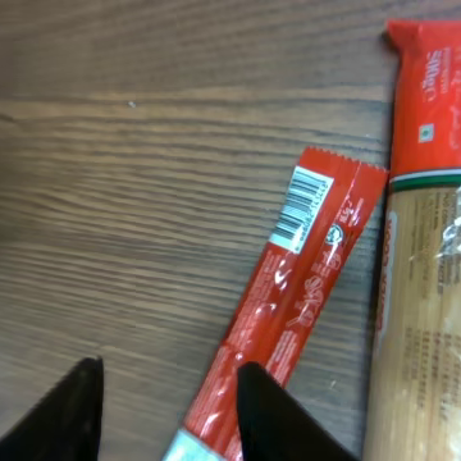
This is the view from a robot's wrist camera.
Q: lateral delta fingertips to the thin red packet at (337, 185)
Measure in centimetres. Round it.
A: Right by 6 centimetres.
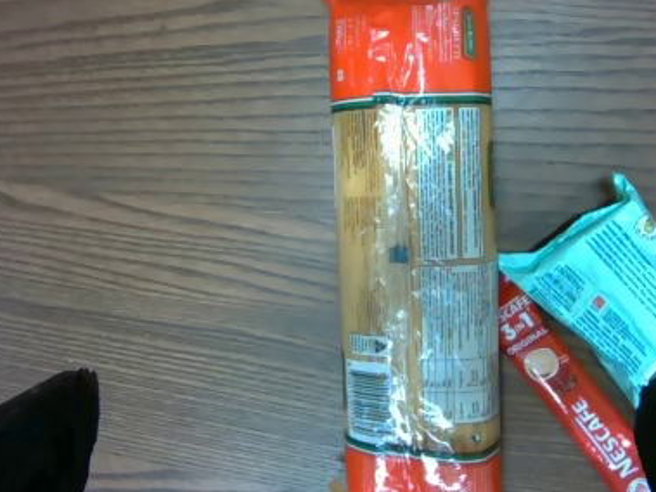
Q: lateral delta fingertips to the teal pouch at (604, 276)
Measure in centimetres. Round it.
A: Right by 11 centimetres.
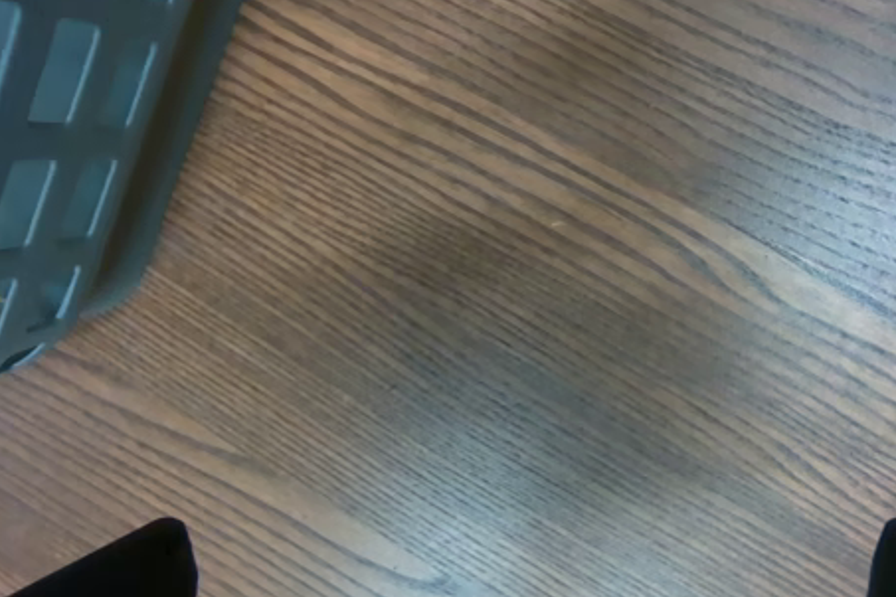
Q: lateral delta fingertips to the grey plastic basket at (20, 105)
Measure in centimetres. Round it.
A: Left by 12 centimetres.
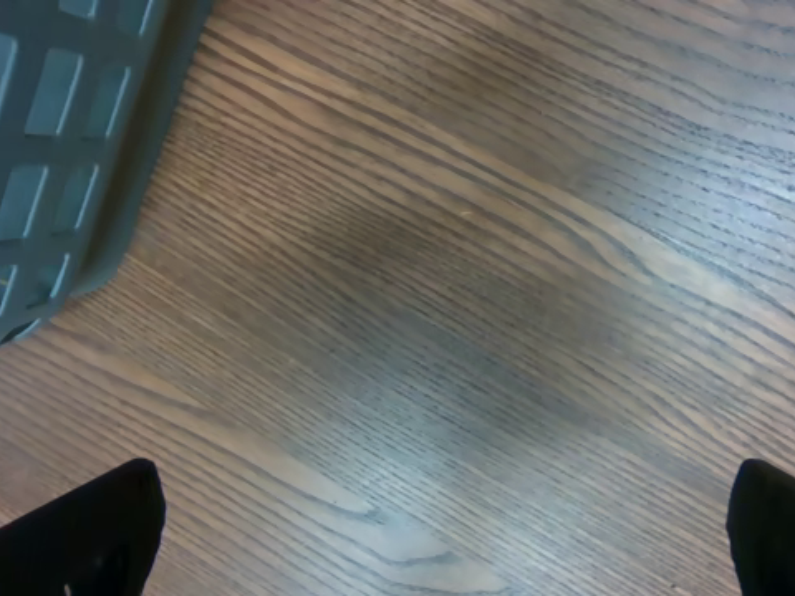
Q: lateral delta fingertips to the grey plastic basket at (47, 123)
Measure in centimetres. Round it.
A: Left by 12 centimetres.
